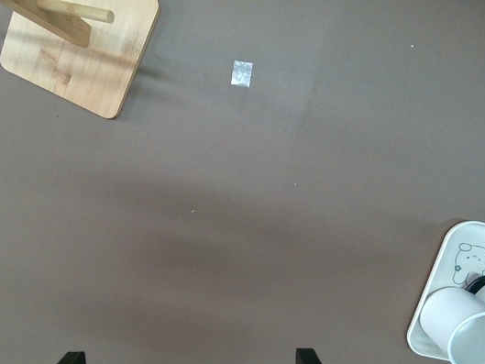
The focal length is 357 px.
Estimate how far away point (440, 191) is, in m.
0.49
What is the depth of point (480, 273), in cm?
51.6
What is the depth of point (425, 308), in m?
0.52
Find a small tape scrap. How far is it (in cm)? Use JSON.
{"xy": [241, 73], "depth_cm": 45.2}
